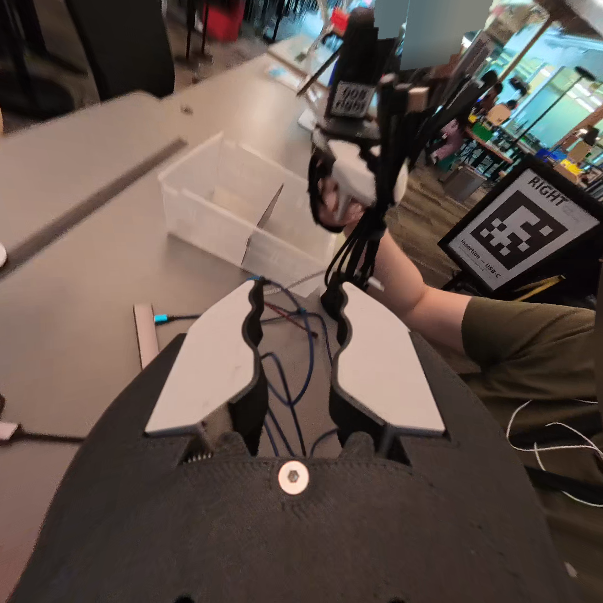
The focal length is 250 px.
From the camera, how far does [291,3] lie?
16.359 feet

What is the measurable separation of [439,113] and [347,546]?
2.179m

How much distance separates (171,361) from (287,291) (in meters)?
0.384

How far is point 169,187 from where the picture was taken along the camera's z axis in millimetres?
358

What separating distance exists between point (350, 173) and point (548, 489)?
0.416 metres

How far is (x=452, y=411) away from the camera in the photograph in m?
0.066

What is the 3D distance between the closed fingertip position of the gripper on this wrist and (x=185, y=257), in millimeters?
338

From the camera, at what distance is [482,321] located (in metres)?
0.403

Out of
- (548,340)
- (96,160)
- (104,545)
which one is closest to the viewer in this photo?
(104,545)

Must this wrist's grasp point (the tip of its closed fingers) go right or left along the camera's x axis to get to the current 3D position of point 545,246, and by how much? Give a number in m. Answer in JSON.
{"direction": "right", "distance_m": 0.618}

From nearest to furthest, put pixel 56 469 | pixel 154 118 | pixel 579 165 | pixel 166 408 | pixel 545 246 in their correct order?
pixel 166 408 → pixel 56 469 → pixel 154 118 → pixel 545 246 → pixel 579 165

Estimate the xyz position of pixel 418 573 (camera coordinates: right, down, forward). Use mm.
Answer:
(18, 42, 39)

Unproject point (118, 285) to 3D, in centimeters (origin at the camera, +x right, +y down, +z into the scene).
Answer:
(-24.9, -2.2, 34.5)

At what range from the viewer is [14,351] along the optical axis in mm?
262

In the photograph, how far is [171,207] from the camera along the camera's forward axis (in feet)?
1.250

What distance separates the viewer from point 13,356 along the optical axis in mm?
260

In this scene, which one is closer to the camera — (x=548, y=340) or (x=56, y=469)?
(x=56, y=469)

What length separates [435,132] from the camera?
1702 mm

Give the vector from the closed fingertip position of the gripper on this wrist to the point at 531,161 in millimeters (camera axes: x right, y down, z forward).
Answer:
(564, -333, 476)

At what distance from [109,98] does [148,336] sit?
30.51 inches

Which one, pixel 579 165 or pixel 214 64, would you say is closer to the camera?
pixel 214 64

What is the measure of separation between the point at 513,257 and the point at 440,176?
14.275 ft

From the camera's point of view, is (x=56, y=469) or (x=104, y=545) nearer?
(x=104, y=545)

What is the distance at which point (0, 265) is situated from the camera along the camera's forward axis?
29.6cm

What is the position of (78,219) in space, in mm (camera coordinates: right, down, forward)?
(-329, -121, 373)

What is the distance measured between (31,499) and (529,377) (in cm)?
57.4

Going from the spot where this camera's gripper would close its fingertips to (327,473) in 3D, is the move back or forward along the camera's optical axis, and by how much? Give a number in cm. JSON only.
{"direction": "back", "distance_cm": 9.4}
